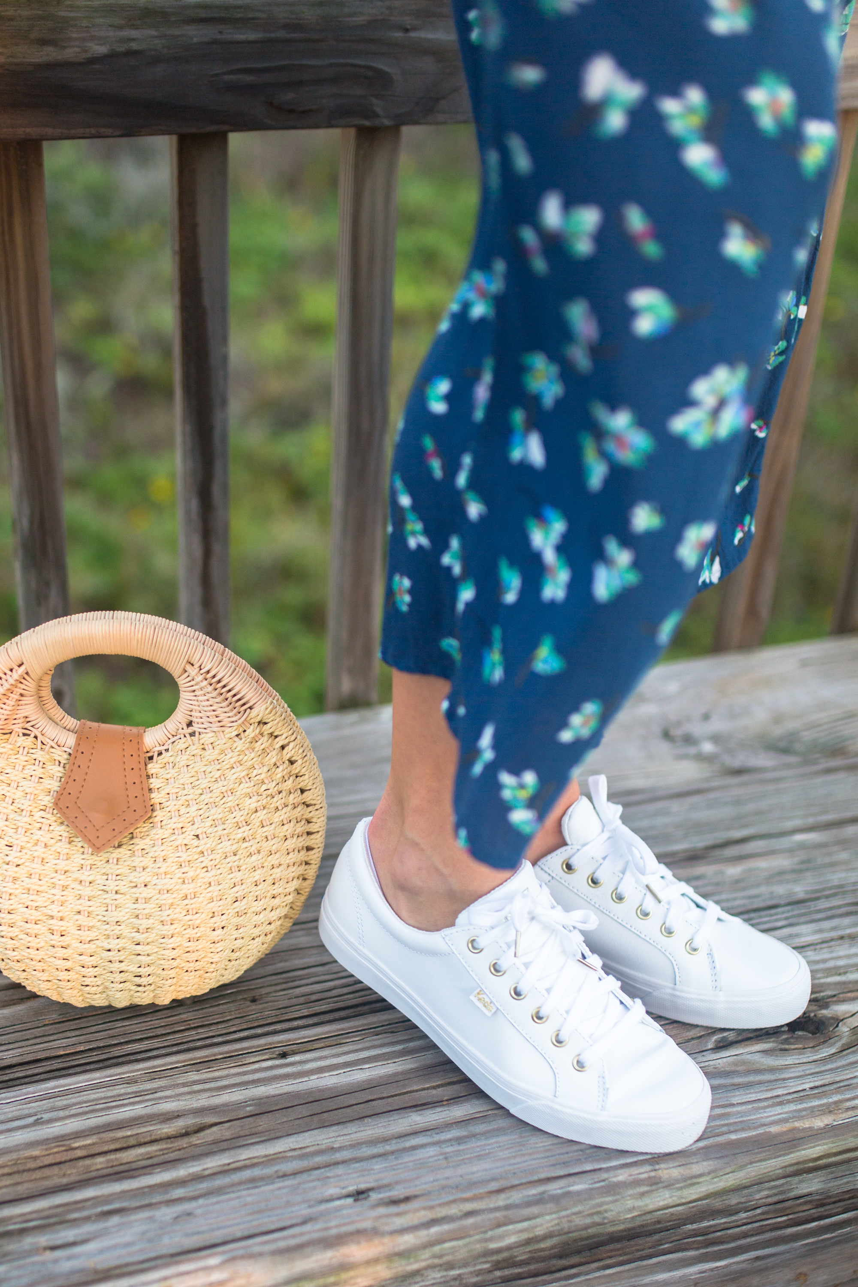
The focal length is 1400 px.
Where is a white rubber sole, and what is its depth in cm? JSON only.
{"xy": [504, 1088], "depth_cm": 78.6}
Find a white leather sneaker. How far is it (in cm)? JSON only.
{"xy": [520, 1008], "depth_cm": 78.5}
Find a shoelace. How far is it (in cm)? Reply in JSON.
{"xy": [558, 971], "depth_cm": 79.5}
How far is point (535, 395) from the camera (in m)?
0.642
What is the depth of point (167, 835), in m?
0.796
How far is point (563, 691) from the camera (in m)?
0.659
